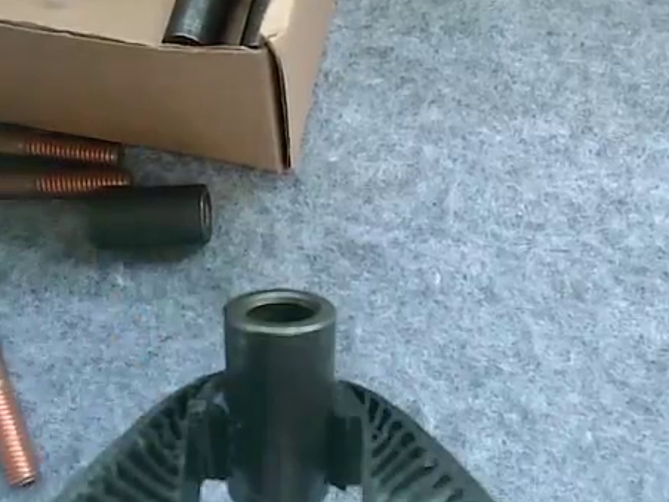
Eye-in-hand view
How much farther than the upright black sleeve at pixel [278, 396] is the spot at [431, 138] from the camera? I need it in m.
~0.113 metres
I want to know how far the spot at [51, 493] is from the camera. I need it in m.
~0.190 metres
Where along the depth axis is the loose black sleeve at pixel [148, 218], counting from the camera? I need it in m.
~0.198 metres
How much distance separates the camera from the spot at [376, 362]? I need it in m.
~0.199 metres
In this picture, how far from the camera is the spot at [625, 102]? I need it in m.
~0.223 metres
How far apart, point to point, are the upright black sleeve at pixel [278, 396] and the loose black sleeve at pixel [148, 218]? I need it in m.
~0.103 metres
At what distance from the camera does the spot at [157, 290] appear? I need it in m.
~0.210 metres
